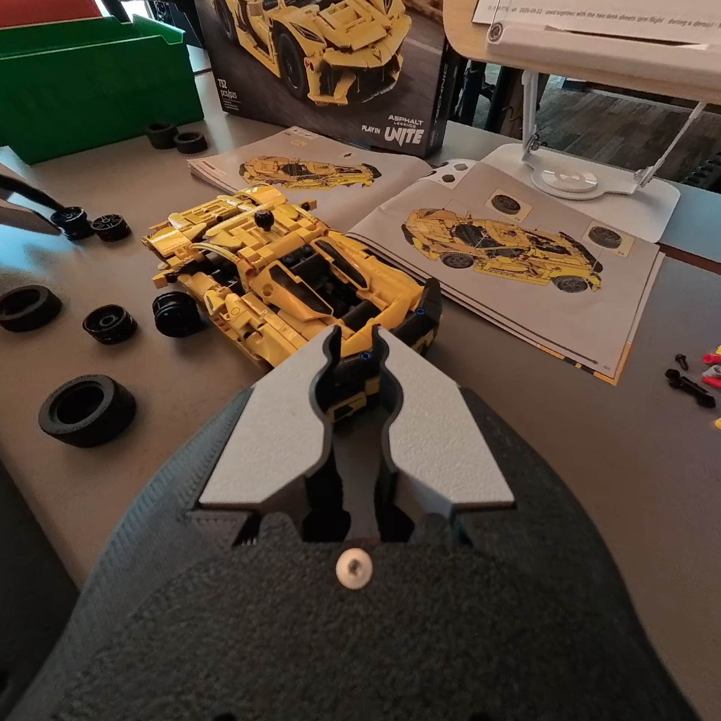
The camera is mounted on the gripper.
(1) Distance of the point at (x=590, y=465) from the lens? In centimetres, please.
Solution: The depth is 18 centimetres.
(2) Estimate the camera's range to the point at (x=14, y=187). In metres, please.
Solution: I'd estimate 0.30 metres.
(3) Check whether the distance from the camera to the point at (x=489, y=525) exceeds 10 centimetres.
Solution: Nope.
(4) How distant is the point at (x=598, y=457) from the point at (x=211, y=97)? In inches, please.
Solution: About 32 inches.
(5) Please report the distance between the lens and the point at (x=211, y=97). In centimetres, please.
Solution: About 59 centimetres from the camera.
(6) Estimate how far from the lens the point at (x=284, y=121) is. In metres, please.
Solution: It's about 0.49 metres away.
